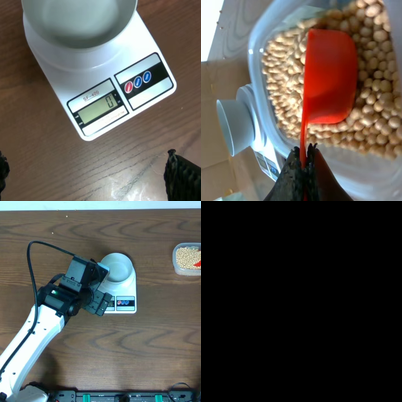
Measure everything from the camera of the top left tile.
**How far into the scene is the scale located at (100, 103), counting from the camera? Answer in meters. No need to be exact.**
0.24 m

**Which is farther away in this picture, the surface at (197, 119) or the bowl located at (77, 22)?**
The surface at (197, 119)

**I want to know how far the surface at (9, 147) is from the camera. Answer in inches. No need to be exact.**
10 in

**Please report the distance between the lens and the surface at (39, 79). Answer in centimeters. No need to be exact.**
26 cm

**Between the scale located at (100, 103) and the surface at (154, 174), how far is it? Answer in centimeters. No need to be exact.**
13 cm

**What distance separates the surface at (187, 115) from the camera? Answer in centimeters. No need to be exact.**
27 cm

